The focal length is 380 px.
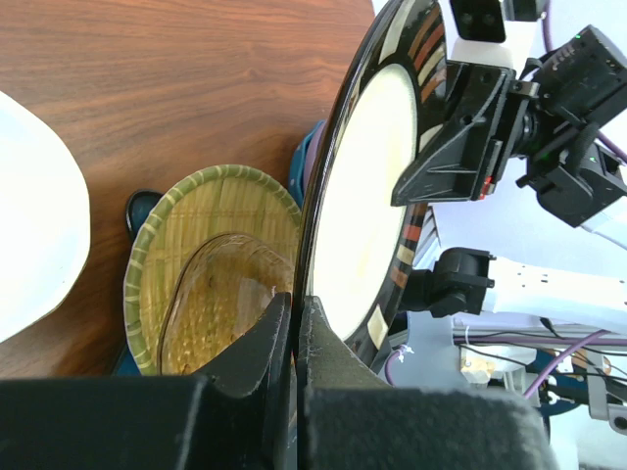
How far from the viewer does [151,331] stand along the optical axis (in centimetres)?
22.1

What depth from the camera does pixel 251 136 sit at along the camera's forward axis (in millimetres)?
377

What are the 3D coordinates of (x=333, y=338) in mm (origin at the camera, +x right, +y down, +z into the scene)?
(3, 25, 96)

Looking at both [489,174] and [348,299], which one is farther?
[489,174]

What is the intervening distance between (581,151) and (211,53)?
1.120ft

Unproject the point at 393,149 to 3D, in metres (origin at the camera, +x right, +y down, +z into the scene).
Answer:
(0.047, -0.057, 0.244)

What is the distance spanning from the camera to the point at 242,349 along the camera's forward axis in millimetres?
89

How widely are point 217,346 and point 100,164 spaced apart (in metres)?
0.147

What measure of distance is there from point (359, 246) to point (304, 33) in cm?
35.6

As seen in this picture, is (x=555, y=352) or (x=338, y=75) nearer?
(x=338, y=75)

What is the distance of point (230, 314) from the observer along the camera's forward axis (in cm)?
28.2

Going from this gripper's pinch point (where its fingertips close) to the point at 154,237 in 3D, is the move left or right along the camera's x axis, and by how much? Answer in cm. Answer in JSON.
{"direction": "left", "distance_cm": 8.9}

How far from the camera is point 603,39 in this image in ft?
0.973

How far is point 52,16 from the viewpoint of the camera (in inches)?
9.28

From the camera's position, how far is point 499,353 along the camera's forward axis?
0.848m

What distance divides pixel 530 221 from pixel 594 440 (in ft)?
7.919

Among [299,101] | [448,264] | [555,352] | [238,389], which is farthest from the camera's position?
[555,352]

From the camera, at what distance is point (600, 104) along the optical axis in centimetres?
31.4

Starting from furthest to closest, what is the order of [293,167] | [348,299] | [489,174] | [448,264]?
[448,264] > [293,167] > [489,174] > [348,299]

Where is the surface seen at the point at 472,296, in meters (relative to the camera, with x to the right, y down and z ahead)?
(0.199, 0.076, 0.496)

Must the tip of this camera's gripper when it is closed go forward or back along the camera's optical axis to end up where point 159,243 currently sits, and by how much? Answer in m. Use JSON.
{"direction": "forward", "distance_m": 0.081}

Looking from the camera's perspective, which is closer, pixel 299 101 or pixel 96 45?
pixel 96 45

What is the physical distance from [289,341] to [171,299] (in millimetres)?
162

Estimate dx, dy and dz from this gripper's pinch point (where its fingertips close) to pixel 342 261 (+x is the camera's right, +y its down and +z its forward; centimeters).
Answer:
(2.1, -1.1, 7.4)

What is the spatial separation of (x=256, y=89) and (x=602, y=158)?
34.5cm

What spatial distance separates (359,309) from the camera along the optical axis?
0.256 metres

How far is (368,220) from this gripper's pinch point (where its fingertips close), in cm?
11.0
